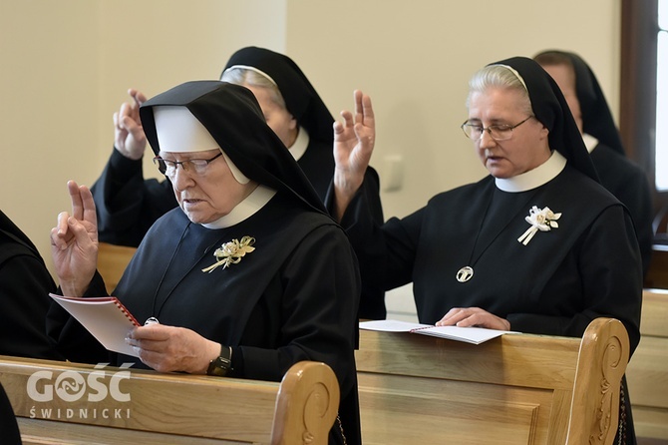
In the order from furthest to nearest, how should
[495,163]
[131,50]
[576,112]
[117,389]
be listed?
[131,50] > [576,112] > [495,163] > [117,389]

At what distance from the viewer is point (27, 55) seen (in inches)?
407

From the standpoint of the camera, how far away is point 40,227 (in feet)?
34.6

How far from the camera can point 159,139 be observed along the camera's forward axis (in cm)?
569

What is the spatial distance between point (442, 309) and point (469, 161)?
3.52m

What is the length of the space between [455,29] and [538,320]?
403cm

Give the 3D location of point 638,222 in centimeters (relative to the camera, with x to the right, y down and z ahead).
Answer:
(132, 0, 898)

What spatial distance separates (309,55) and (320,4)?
26 centimetres

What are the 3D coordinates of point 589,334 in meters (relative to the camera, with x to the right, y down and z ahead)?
(0.67, 0.29, 5.39)

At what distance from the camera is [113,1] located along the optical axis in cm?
1139

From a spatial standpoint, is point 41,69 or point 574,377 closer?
point 574,377

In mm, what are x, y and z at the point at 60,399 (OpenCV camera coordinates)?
(-615, 398, 4664)

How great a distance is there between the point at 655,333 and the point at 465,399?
7.20 feet

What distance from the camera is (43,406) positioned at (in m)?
4.70

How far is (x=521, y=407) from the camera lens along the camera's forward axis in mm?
5863

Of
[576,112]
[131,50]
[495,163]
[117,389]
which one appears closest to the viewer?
[117,389]

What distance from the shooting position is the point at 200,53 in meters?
11.0

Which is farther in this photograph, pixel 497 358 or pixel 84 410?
pixel 497 358

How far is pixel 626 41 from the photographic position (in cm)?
1010

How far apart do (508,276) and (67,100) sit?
4668mm

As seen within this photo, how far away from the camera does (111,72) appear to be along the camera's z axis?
37.5 feet

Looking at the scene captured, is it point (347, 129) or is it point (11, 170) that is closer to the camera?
point (347, 129)

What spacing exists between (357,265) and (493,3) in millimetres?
4897
